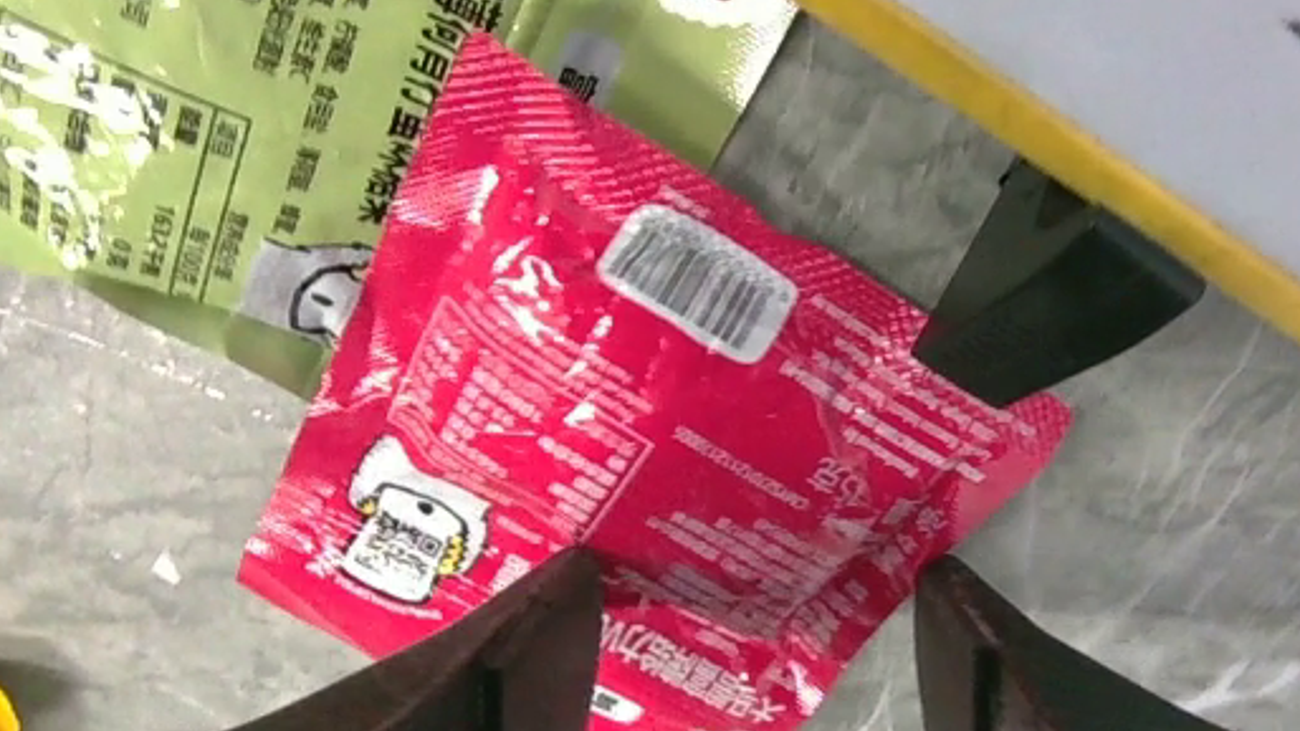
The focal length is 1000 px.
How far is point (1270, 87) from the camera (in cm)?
8.3
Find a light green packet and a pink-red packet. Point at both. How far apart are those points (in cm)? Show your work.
Light green packet: pixel (211, 34), depth: about 10.6 cm
Pink-red packet: pixel (593, 357), depth: about 12.5 cm
Gap across the image: about 5.0 cm
Depth gap = 12.5 - 10.6 = 1.9 cm
Total distance = sqrt(gap across the image^2 + depth gap^2) = sqrt(5.0^2 + 1.9^2) = 5.3 cm
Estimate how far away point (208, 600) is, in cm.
16.6
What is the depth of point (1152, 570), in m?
0.148
